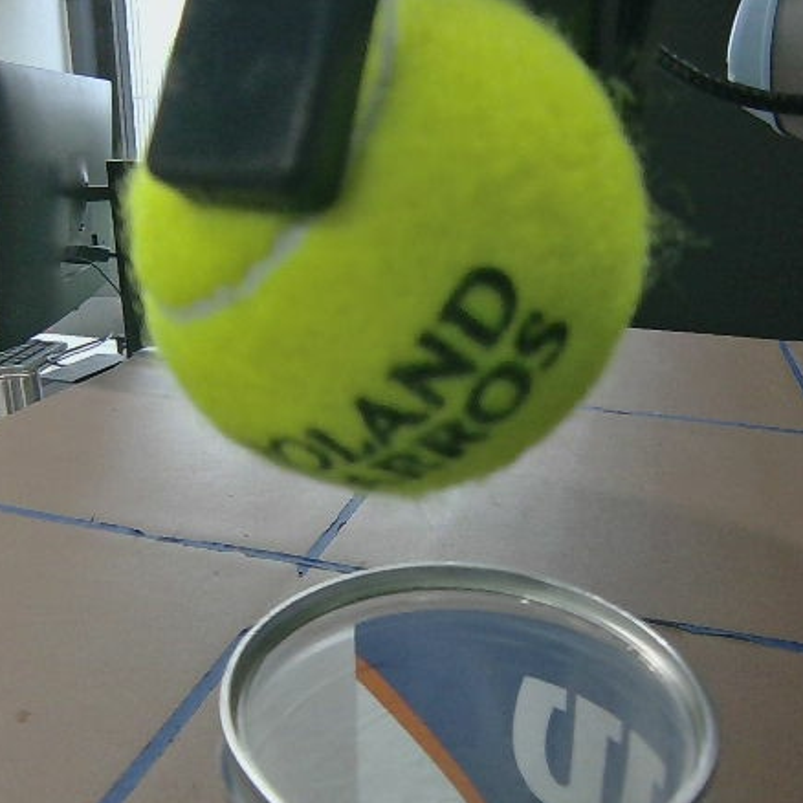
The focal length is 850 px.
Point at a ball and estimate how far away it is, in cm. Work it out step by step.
Position in the image: (391, 340)
Endpoints: (201, 408), (609, 103)
Size in pixels = sqrt((609 - 201)^2 + (408 - 103)^2) = 509 px
Actual size: about 8.0 cm
Distance from the camera = focal length * actual size / size in pixels = 850 * 8.0 / 509 = 13.4 cm
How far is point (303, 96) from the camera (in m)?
0.114
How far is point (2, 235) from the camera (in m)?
0.941
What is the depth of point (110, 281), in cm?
127.2
